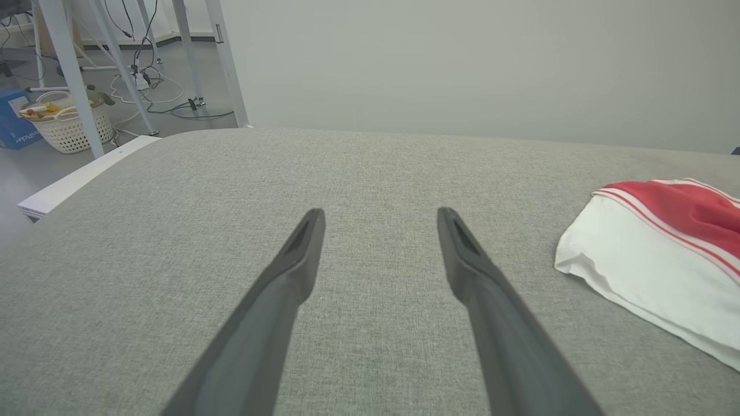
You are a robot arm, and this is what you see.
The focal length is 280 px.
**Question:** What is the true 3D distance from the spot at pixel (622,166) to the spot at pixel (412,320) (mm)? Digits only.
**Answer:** 348

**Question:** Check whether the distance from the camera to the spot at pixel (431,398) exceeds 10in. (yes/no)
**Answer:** no

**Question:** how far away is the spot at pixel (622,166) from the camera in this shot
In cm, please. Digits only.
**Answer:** 33.7

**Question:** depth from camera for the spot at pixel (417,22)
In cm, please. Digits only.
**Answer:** 50.6

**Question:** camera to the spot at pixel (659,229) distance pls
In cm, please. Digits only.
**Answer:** 23.8

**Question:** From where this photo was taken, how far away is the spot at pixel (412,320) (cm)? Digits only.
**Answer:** 17.4

